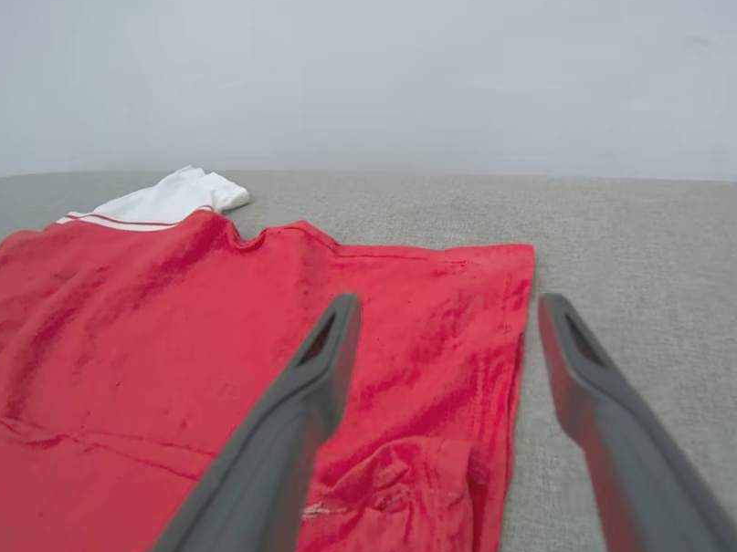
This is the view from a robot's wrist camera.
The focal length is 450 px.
From the camera's viewpoint, is the point at 697,507 closer in than the point at 335,352? yes
Which is nearer to the camera, would you say: the point at 489,349 or the point at 131,75? point at 489,349
Nearer to camera: the point at 113,332, or the point at 357,496? point at 357,496
How far back from the lens is the point at 147,461 in inches? No need to be exact. 9
Give me the direct distance from the point at 147,461 to the point at 131,75. Give it in inches. No need to be exact. 24
